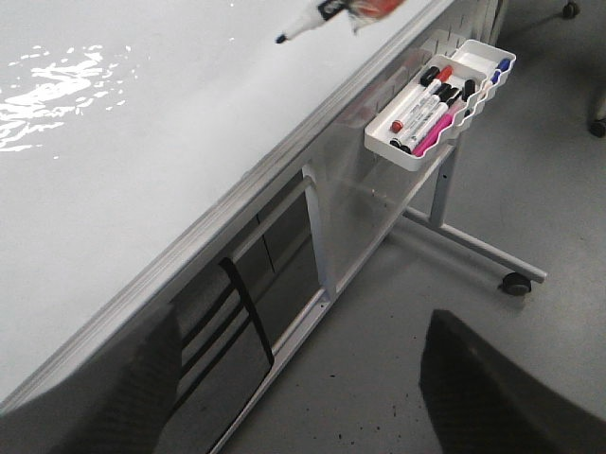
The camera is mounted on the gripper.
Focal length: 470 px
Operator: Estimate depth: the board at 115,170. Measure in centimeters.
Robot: Estimated at 31.9 centimeters.
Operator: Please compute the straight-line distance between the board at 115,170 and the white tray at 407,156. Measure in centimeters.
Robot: Best guess: 36.6 centimeters.
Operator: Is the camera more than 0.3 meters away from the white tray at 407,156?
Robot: yes
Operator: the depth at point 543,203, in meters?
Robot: I'd estimate 1.364 meters.
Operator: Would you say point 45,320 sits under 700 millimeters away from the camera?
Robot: yes
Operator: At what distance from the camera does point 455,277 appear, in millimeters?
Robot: Its depth is about 1241 millimeters.
